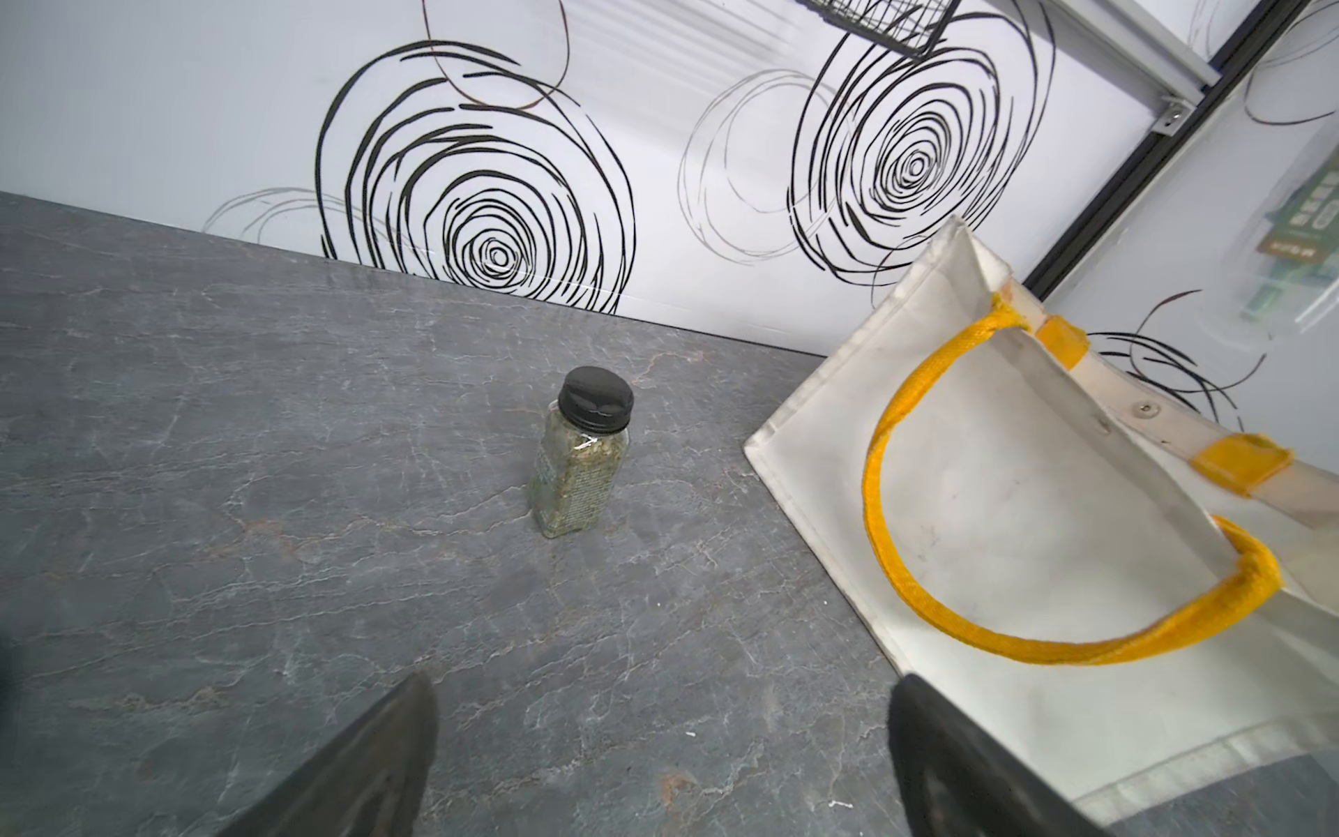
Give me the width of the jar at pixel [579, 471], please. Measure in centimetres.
5 centimetres or so.
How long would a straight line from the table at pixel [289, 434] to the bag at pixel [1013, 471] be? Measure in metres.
Around 0.47 metres, point to point.
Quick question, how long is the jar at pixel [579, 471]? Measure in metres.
It measures roughly 0.11 metres.
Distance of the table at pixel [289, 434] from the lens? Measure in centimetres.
About 30 centimetres.
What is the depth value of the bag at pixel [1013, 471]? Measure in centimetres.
The bag at pixel [1013, 471] sits about 31 centimetres away.
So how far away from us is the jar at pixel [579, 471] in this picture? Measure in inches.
I'd say 11 inches.
